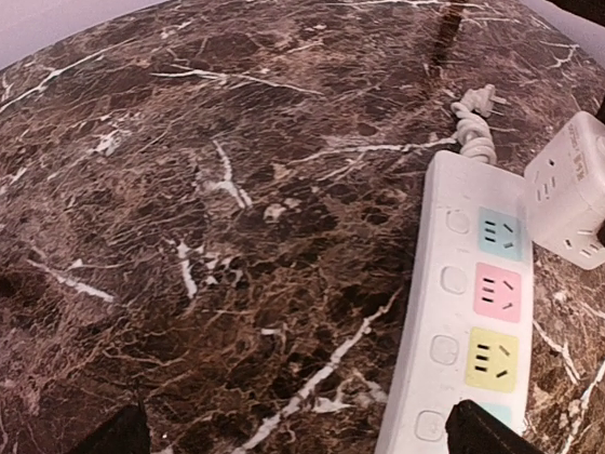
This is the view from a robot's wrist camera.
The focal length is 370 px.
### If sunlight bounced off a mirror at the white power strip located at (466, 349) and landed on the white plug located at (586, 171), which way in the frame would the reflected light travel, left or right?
right

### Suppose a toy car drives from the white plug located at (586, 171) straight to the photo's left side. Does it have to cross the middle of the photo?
yes

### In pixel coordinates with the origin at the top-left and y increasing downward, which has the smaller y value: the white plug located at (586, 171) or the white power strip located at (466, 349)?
the white plug

